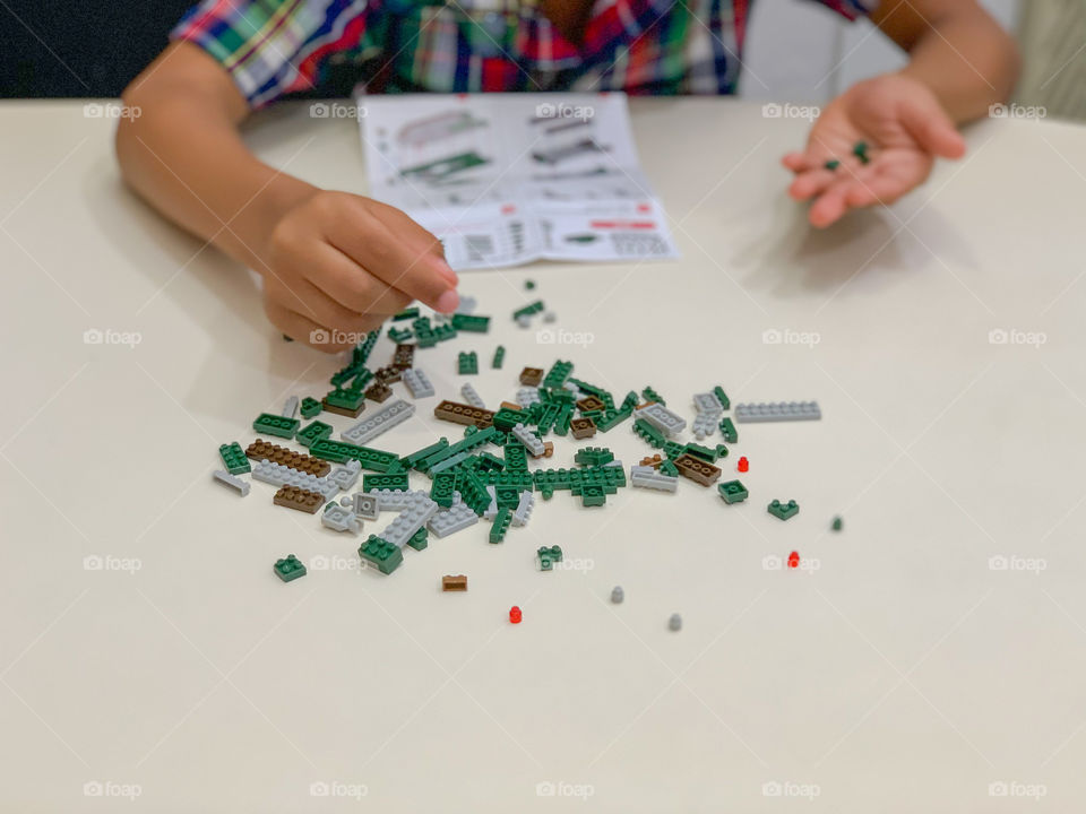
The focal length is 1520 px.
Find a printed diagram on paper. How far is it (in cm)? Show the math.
Pixel: (515, 175)
Endpoints: (363, 141), (662, 209)
Apparent span = sqrt((662 - 363)^2 + (209 - 141)^2) = 307 px
Real span: about 14.5 cm
Depth = focal length * real span / apparent span = 1520 * 14.5 / 307 = 71.8 cm
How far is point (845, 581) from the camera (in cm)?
51.9
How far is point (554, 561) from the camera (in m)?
0.53
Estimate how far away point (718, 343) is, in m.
0.62
